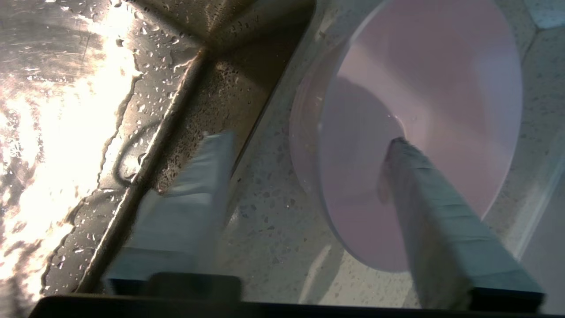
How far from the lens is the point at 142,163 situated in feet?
1.049

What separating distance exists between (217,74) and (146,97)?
0.082 m

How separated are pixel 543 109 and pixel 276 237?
22.1 cm

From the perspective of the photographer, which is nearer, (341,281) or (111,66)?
(341,281)

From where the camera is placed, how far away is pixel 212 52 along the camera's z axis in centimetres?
31.3

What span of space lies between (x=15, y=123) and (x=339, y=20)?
318 millimetres

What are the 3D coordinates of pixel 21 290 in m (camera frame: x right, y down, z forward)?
(-0.265, 0.133, 0.286)

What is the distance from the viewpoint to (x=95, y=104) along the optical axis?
298mm

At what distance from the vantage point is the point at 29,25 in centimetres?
27.0

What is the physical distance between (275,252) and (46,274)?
287 millimetres

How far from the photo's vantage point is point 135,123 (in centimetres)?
31.5

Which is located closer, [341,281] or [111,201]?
[341,281]

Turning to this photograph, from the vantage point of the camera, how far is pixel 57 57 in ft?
0.920

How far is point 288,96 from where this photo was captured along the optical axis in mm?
150

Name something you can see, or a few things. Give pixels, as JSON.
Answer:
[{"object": "pale-pink bowl", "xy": [423, 102]}]

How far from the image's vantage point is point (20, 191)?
0.923 ft

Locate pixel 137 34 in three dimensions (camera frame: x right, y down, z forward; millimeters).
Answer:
(-154, -132, 299)
